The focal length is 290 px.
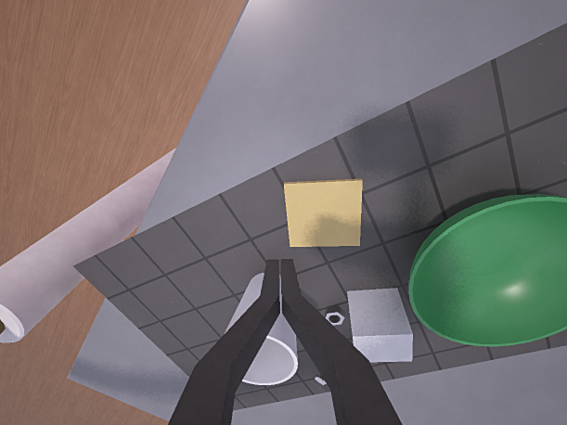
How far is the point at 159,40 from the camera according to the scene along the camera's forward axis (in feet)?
3.47

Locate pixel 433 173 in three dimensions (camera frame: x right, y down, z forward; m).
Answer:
(0.123, -0.032, 0.239)

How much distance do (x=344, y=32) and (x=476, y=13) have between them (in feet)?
0.27

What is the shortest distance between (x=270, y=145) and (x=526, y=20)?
0.19 metres

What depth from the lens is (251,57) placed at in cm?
21.2

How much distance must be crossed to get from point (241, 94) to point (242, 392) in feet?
1.35

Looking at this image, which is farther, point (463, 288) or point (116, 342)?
point (116, 342)

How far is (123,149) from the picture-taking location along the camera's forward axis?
4.191ft

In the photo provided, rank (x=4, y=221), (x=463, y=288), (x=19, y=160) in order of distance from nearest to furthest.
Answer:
1. (x=463, y=288)
2. (x=19, y=160)
3. (x=4, y=221)

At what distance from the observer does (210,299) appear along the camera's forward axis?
33.7 centimetres

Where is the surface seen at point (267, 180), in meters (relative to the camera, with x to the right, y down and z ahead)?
(-0.014, -0.028, 0.257)

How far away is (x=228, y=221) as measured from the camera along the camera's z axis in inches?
11.11

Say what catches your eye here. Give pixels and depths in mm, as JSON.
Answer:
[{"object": "bowl", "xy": [501, 272], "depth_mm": 273}, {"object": "nut", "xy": [336, 317], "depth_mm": 326}, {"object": "key", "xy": [323, 383], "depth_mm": 388}, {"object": "tile", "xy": [324, 212], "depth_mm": 262}, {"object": "block", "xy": [380, 325], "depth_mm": 264}]

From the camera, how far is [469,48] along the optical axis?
197 millimetres

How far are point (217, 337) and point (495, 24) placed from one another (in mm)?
400

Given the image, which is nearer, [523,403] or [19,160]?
[523,403]

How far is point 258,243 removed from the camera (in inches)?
11.47

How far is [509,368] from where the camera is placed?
341mm
